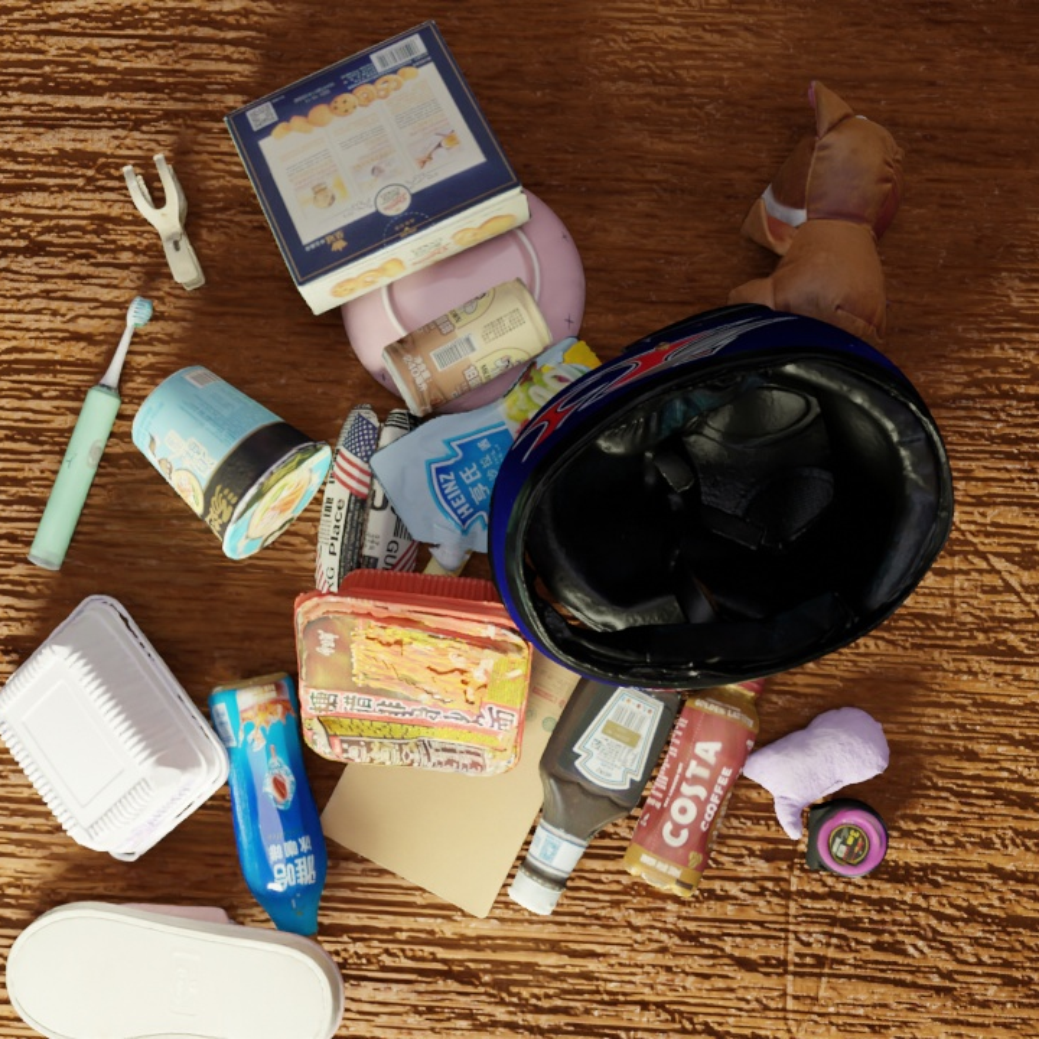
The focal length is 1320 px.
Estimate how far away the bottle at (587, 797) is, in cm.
98.6
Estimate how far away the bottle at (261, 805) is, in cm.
98.4
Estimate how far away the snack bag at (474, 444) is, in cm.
98.7
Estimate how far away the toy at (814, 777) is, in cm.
97.8
